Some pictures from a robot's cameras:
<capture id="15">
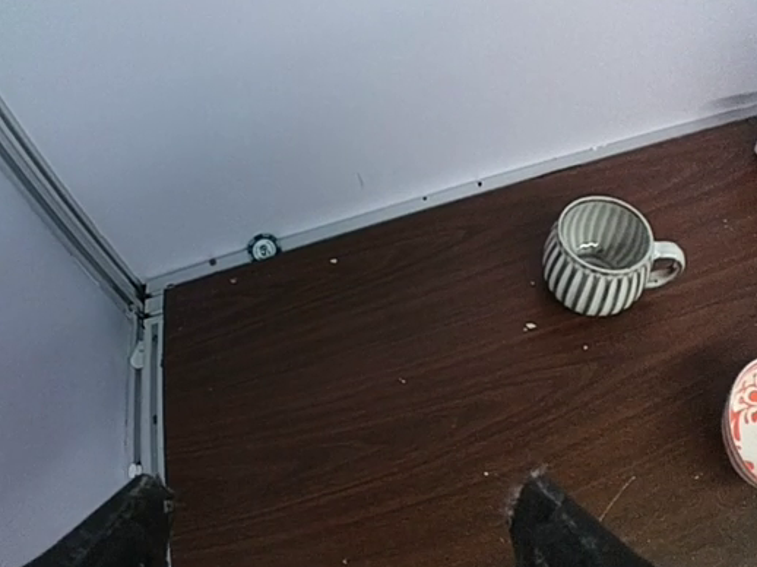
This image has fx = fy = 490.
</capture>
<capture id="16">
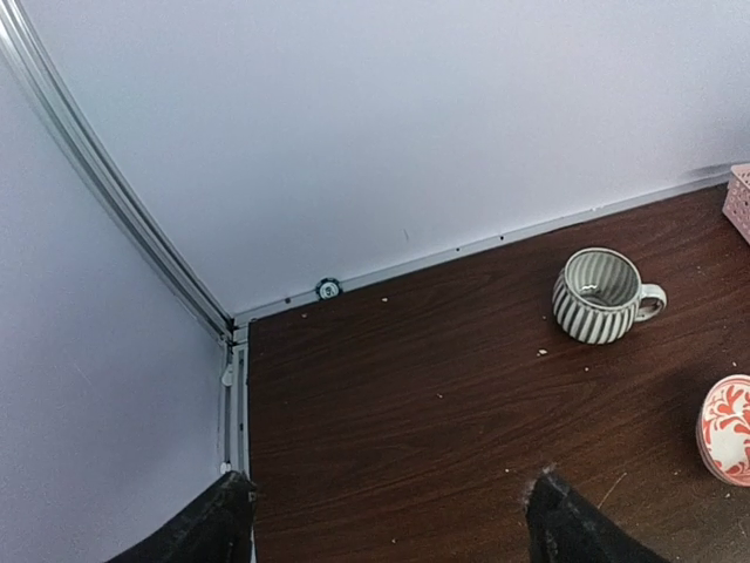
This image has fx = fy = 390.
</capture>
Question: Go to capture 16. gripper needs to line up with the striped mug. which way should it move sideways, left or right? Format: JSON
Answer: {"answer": "right"}

